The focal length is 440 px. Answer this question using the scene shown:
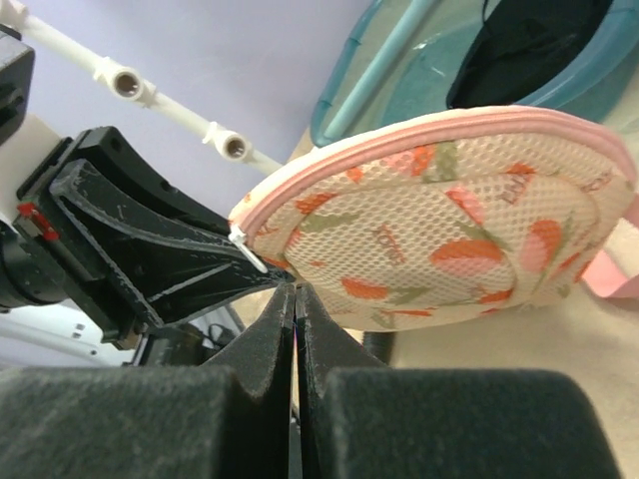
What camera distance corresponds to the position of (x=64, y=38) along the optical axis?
0.475 meters

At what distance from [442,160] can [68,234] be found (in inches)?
6.16

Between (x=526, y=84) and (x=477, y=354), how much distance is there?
0.729 feet

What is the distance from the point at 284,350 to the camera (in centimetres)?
8.8

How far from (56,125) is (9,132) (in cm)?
56.6

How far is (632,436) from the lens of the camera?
251 millimetres

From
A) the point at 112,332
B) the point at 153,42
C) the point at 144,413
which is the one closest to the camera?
the point at 144,413

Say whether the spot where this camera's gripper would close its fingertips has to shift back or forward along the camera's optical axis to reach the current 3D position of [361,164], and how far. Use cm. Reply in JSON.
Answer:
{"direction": "back", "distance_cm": 2.2}

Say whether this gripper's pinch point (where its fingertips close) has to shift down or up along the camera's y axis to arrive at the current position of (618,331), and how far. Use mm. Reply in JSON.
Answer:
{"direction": "down", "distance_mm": 41}

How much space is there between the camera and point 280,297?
0.408 feet

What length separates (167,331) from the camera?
0.500 m

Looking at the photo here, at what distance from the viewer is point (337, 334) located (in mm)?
97

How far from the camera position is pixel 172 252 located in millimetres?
216

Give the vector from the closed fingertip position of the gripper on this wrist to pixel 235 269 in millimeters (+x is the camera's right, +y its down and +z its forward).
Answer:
(-36, -2, 78)

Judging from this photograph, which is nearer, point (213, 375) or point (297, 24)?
point (213, 375)

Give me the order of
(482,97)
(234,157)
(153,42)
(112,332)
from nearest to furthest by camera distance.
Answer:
(112,332) → (482,97) → (234,157) → (153,42)

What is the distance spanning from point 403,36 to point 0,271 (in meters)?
0.587

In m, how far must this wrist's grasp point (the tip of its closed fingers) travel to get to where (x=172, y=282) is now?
0.105

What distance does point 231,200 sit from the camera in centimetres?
80.6

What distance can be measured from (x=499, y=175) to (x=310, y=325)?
7.8 cm

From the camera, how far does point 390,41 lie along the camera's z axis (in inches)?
24.61

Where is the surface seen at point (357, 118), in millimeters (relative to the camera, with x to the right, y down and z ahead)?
(55, -178, 644)

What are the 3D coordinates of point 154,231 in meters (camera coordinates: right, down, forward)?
(-0.078, -0.004, 0.201)

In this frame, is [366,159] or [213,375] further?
[366,159]

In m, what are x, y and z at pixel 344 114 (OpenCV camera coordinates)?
(0.035, -0.179, 0.624)

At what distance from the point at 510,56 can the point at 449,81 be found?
138 mm
